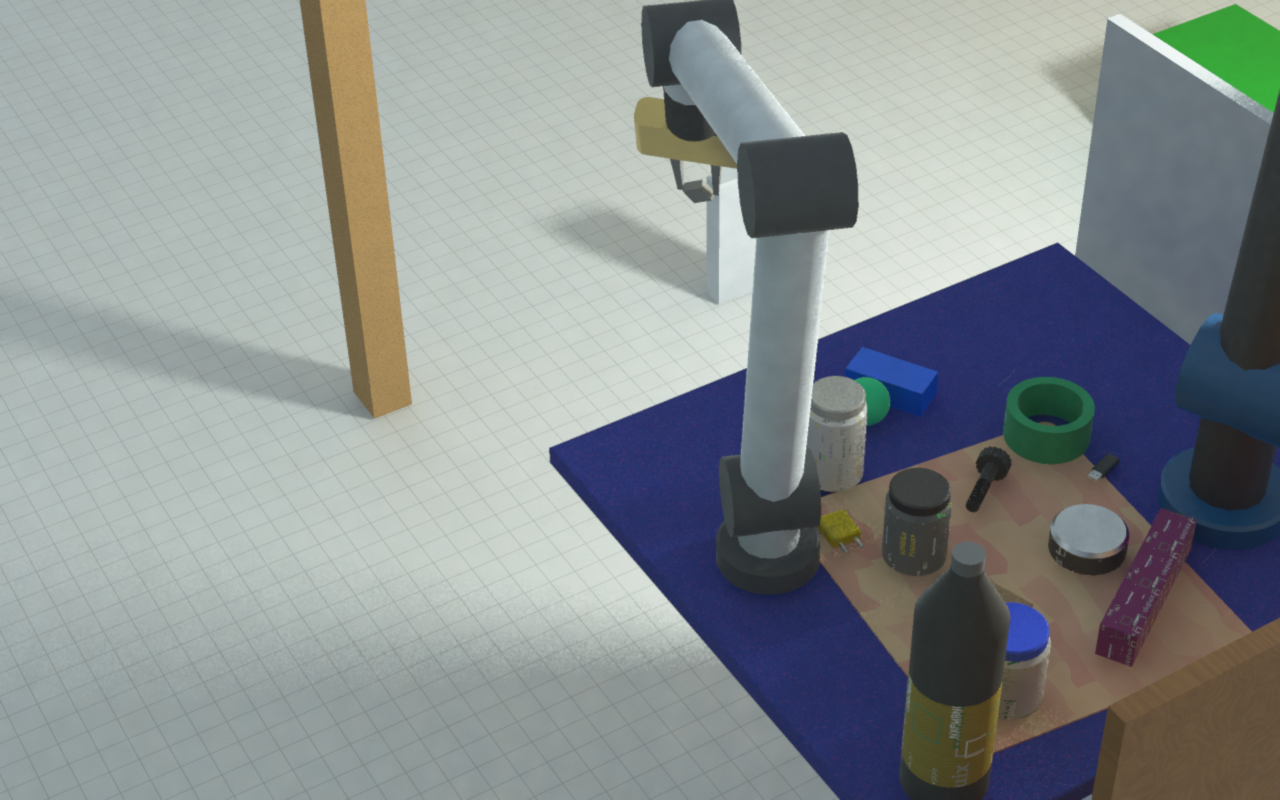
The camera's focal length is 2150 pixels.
**Please tell me the depth of the plug located at [839, 529] as seen from the camera. In feet, please.**
7.8ft

**is the camera less than 10ft away from the jar located at [917, 522]**
Yes

**Going by depth from the camera, is the surface at [339, 620] the nearer one relative to the can located at [1088, 540]?**
No

**Work out how far the surface at [1242, 461] is from the camera's viewpoint. In feet, please.**
7.6ft

**How far back from the lens is the surface at [840, 394] (feet)?**
7.8ft

**The surface at [907, 743] — depth (feet)?**
6.8ft

**Who's closer to the camera, the surface at [898, 405] or the surface at [856, 6]?**
The surface at [898, 405]

